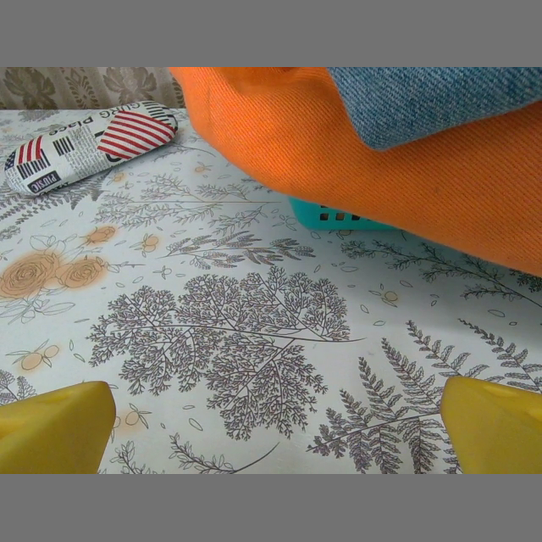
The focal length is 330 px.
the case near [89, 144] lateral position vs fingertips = 16.9 cm to the left.
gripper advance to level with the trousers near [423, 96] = 2.6 cm.
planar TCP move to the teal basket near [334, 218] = 4.2 cm to the right, 0.8 cm up.
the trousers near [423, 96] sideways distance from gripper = 3.8 cm to the right.
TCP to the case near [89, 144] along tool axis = 25.4 cm.
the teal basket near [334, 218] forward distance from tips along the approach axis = 15.0 cm.
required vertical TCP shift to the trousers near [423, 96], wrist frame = 7.6 cm up.
